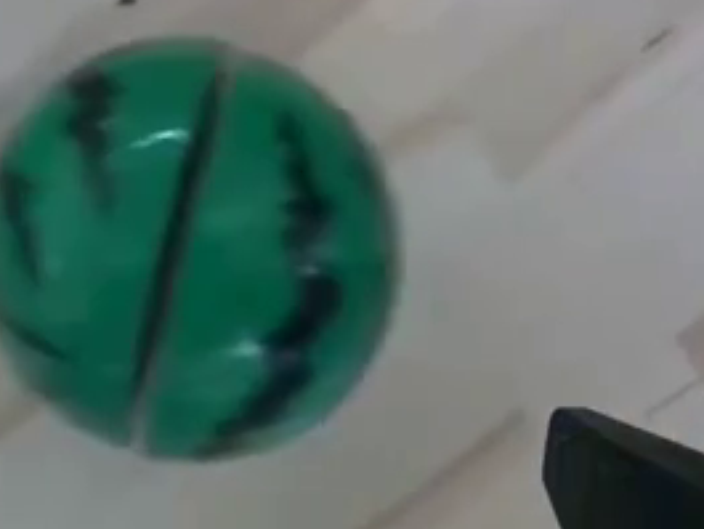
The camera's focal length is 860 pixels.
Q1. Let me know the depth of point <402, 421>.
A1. 0.174 meters

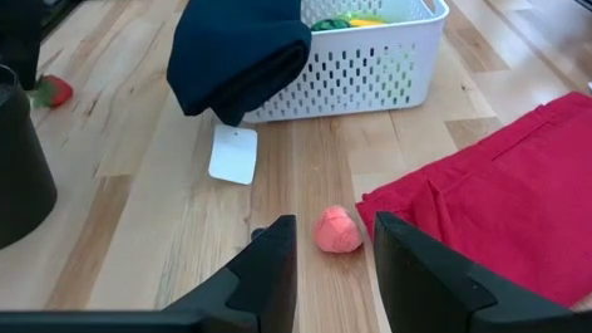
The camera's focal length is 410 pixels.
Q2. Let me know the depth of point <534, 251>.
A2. 0.239 meters

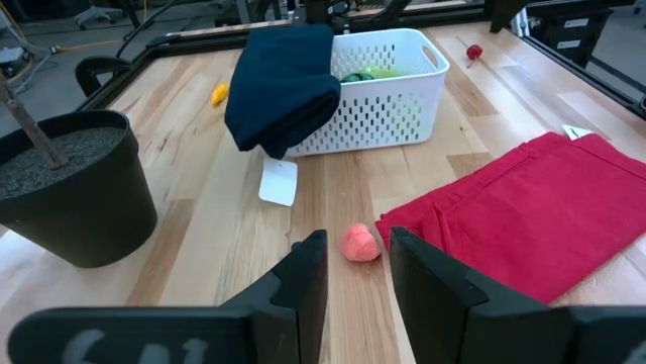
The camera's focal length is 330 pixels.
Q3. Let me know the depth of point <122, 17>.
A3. 4.030 meters

